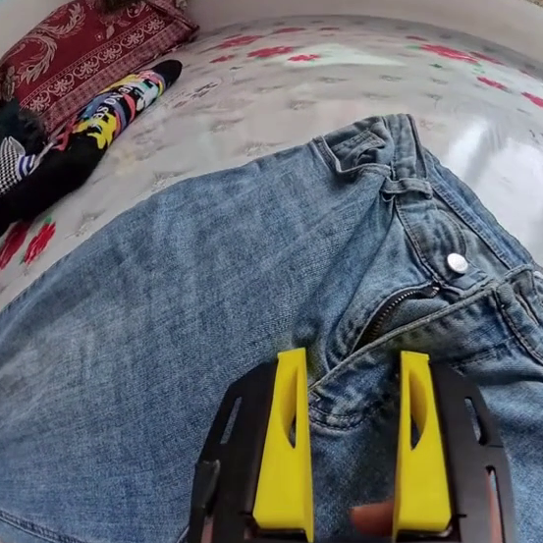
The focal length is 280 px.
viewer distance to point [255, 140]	0.398 metres
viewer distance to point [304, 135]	0.383 metres
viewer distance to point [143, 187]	0.403 metres
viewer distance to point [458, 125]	0.367 metres
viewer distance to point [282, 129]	0.406 metres
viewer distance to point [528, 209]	0.248 metres
